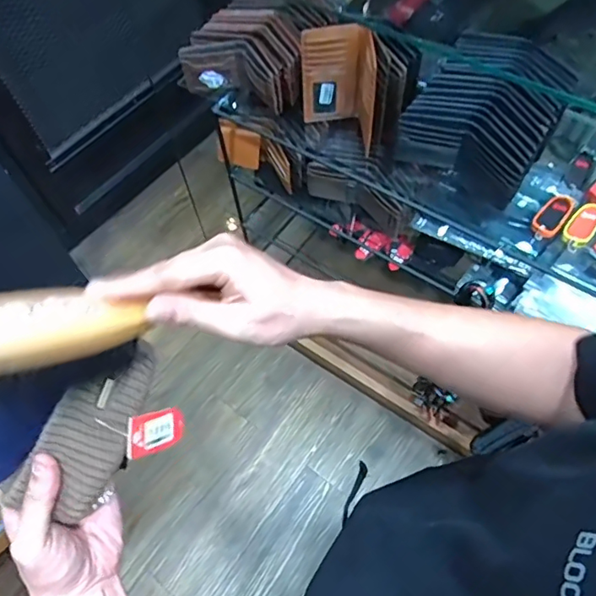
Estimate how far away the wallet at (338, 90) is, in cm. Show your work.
Edge pixels: (360, 25), (366, 156)
Real size ~ 21.4 cm
Apparent size = sqrt((366 - 360)**2 + (156 - 25)**2) = 131 px
Focal length ~ 520 px
Depth = focal length * real size / apparent size = 520 * 21.4 / 131 = 84.9 cm
